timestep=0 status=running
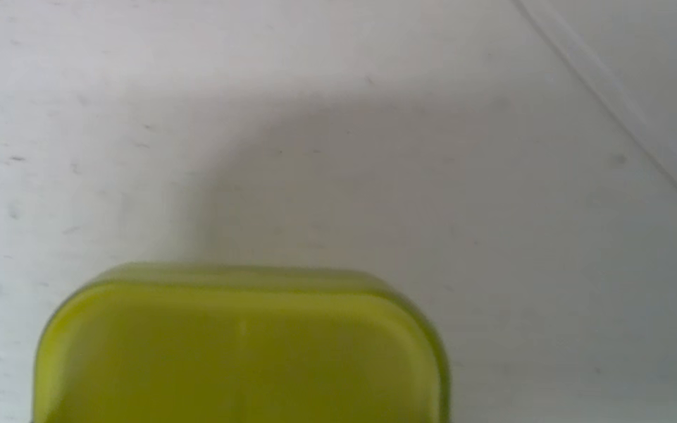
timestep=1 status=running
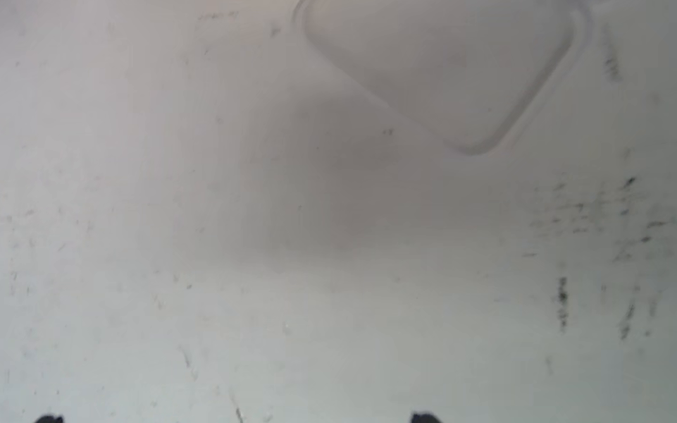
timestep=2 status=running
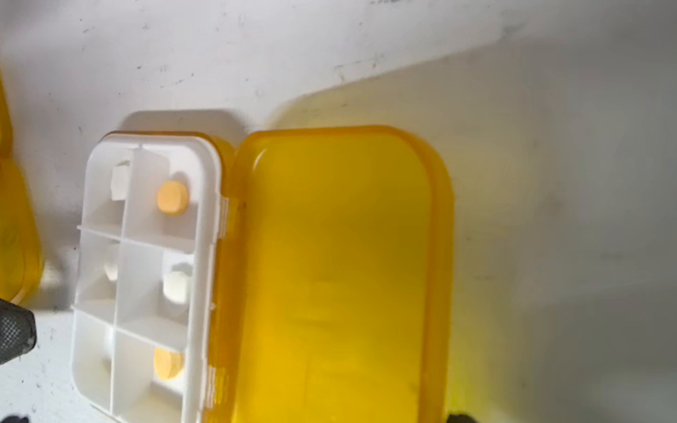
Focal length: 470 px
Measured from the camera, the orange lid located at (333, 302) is 13 centimetres away.
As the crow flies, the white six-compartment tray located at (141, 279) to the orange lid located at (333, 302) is 7 centimetres.
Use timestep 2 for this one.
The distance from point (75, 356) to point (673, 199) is 18 centimetres.
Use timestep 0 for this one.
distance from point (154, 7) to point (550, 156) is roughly 12 centimetres
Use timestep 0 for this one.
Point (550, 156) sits 15 centimetres from the camera.
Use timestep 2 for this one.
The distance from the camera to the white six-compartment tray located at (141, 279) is 15 centimetres.
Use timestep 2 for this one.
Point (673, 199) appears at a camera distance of 11 centimetres.
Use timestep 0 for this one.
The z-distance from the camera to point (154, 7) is 12 centimetres.
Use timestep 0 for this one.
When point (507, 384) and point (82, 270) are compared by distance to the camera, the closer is point (82, 270).
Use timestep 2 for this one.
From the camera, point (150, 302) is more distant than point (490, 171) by 4 centimetres.
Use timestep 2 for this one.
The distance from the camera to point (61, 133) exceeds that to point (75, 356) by 3 centimetres.
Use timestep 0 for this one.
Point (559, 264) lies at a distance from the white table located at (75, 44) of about 15 centimetres.
